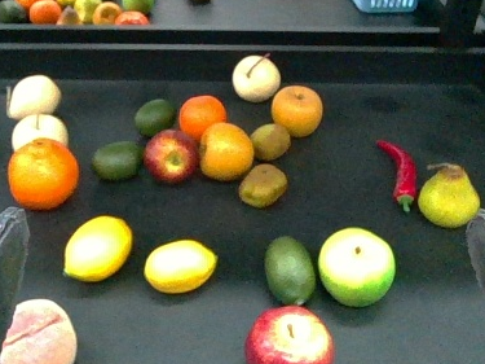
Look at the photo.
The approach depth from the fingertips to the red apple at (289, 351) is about 22.1 cm.
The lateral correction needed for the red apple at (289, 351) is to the right.
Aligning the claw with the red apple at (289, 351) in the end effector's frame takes 7.1 cm to the right and 35.2 cm down.
